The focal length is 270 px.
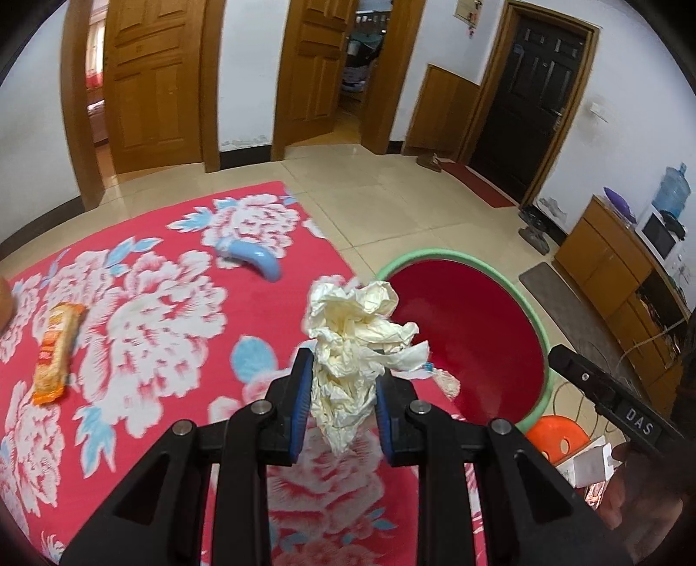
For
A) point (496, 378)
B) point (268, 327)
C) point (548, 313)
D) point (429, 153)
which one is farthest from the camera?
point (429, 153)

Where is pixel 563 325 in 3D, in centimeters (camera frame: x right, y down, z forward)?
(116.1, 19.7, 106.8)

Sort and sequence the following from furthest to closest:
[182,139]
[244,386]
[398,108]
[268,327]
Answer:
[398,108], [182,139], [268,327], [244,386]

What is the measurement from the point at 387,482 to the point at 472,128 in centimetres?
284.3

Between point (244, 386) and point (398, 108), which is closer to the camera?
point (244, 386)

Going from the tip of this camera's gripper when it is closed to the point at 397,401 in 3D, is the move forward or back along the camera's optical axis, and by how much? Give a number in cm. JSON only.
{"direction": "back", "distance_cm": 4.6}

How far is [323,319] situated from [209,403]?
11.1 centimetres

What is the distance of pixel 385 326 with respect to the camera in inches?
4.66

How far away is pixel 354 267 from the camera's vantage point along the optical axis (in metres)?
1.07

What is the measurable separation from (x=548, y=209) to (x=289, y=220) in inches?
92.74

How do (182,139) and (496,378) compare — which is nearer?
(496,378)

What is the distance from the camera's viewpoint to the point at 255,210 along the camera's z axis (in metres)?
0.30

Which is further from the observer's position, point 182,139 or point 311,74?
point 311,74

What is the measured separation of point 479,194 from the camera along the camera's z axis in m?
1.92

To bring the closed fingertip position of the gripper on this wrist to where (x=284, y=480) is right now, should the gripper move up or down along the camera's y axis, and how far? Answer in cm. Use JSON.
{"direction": "down", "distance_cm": 8.2}

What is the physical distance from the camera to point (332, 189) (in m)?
1.48

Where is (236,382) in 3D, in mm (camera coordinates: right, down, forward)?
(-76, 66, 167)

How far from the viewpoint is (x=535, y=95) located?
145.1 centimetres

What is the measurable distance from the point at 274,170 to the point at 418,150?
4.530 feet

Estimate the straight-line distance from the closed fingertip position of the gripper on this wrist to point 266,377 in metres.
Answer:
0.08

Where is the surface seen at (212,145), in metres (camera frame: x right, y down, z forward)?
(-0.821, -0.873, 1.327)

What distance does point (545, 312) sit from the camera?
1103 mm

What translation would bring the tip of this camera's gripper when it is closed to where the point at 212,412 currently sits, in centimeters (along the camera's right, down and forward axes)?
(-8.8, 4.8, 1.8)

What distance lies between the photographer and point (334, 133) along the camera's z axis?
7.420 ft

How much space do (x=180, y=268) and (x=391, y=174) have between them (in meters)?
1.82

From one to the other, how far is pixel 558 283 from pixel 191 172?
247.2 centimetres

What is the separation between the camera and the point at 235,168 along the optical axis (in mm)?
1506
